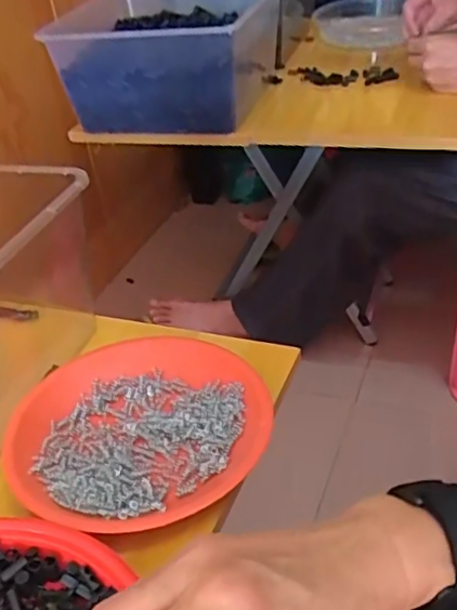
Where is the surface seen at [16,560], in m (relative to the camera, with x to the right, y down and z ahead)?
(-0.133, 0.160, 0.373)

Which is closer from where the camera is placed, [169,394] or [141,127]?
[169,394]

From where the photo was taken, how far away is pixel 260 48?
1.196 metres

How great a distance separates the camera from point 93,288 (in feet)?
6.003

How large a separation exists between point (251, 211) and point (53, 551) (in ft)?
4.812

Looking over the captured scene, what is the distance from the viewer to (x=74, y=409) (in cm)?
50.4

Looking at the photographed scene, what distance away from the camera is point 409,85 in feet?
3.416

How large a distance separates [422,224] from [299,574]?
34.80 inches

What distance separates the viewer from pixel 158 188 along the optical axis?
1.758 meters

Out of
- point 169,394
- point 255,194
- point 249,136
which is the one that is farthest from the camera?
point 255,194

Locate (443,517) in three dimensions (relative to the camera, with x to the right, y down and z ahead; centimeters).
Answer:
(9.3, 9.2, 26.1)

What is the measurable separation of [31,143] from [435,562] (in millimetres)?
1172

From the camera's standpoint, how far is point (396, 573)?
24.1 centimetres

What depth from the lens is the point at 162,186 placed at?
1759mm

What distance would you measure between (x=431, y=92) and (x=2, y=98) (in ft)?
2.379

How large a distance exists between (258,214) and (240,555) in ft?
5.075

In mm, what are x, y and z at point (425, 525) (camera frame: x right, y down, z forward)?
(84, 94, 259)

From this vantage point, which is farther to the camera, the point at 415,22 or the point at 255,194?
the point at 255,194

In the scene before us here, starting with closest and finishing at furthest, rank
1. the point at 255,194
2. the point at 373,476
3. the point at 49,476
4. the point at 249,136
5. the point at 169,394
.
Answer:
the point at 49,476 < the point at 169,394 < the point at 249,136 < the point at 373,476 < the point at 255,194

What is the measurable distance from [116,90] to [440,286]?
2.844 feet

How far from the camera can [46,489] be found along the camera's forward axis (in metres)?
0.424

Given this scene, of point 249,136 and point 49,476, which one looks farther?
point 249,136

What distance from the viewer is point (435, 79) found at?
1.013 meters
